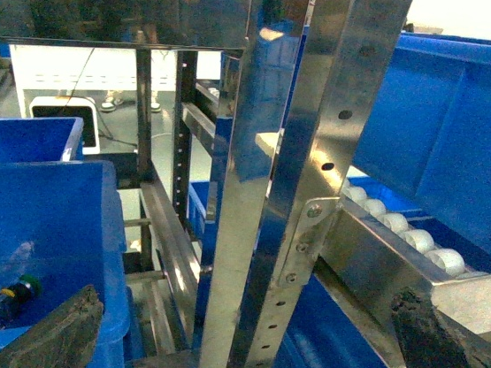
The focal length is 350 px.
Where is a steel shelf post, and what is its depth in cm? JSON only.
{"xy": [296, 202], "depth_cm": 34.5}
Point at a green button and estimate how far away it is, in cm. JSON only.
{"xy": [9, 302], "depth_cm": 47.3}
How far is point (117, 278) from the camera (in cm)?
31.9
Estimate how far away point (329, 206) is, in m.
0.355
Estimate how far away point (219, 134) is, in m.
0.259
